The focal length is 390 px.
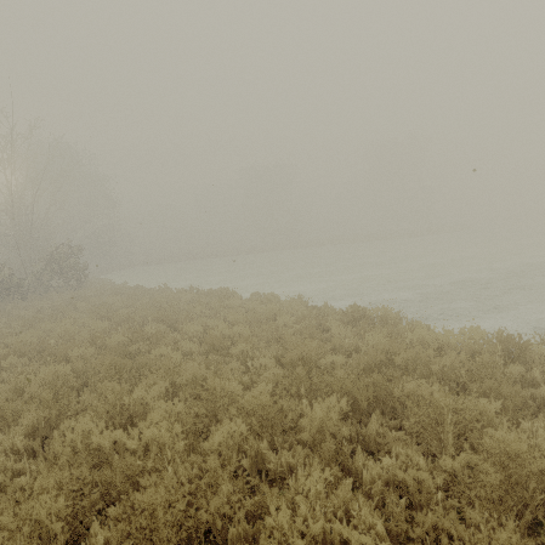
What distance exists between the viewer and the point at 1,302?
63.4 ft

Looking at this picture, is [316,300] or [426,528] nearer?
[426,528]

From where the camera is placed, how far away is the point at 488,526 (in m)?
3.27

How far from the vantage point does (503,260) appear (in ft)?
73.7

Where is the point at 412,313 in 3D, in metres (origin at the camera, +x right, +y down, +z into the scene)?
(4.10, 1.25, 12.03)

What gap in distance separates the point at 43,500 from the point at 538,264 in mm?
21767

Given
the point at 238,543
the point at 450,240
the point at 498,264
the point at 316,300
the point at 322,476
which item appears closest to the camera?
the point at 238,543

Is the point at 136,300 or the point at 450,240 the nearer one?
the point at 136,300

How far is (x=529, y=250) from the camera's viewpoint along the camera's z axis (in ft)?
87.6

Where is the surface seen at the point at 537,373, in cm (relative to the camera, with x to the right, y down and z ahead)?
(372, 144, 588)

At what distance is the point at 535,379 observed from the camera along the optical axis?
5971 millimetres

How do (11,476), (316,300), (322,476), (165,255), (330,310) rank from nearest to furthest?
(322,476), (11,476), (330,310), (316,300), (165,255)

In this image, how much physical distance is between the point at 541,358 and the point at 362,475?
381 centimetres

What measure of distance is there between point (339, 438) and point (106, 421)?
11.1ft

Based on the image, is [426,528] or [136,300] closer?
[426,528]

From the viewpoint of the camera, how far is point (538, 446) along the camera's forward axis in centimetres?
423

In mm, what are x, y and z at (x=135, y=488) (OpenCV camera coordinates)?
(-1504, 2358, 4059)

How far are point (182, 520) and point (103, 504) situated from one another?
139cm
